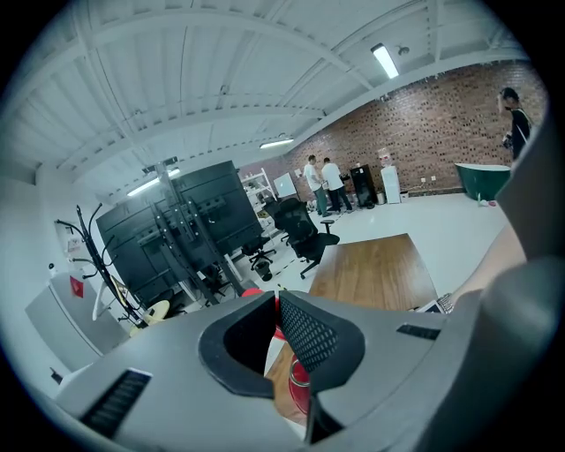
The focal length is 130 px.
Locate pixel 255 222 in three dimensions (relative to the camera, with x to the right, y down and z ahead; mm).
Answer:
(-197, 13, 1151)

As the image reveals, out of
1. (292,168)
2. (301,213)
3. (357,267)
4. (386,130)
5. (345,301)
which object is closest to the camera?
(345,301)

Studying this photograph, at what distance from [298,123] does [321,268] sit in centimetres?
435.7

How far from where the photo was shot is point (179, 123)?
146.4 centimetres

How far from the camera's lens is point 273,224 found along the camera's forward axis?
4.08 meters

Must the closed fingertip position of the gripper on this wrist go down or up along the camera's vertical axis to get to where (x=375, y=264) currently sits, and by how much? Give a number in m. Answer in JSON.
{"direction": "down", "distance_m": 0.184}

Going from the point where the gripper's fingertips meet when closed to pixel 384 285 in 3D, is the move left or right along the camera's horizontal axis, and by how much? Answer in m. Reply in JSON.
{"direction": "right", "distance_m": 0.480}

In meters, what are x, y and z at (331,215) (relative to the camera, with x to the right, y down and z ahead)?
(1.535, -0.160, 3.670)

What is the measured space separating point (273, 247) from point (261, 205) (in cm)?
132.3

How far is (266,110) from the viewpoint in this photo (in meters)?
2.20

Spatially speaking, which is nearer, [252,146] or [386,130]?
[386,130]

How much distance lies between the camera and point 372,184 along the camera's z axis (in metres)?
3.04

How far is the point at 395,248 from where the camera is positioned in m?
0.64

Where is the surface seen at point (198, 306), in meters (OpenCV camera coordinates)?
(-1.463, 1.570, 1.977)

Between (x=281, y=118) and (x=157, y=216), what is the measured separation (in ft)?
11.76

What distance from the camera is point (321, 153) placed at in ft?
12.92

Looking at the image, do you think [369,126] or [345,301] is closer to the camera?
[345,301]

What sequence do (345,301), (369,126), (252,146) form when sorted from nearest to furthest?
1. (345,301)
2. (369,126)
3. (252,146)

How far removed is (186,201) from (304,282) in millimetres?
1692

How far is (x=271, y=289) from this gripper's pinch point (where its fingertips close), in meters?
2.03

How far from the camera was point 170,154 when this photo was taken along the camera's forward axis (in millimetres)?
2239

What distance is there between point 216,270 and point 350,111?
15.504 feet

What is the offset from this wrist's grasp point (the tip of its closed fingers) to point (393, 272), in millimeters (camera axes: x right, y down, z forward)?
(559, 198, 401)

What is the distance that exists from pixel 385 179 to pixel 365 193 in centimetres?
62.2

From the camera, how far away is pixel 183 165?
9.351ft

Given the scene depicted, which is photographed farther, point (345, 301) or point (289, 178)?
point (289, 178)

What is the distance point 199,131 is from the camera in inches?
83.12
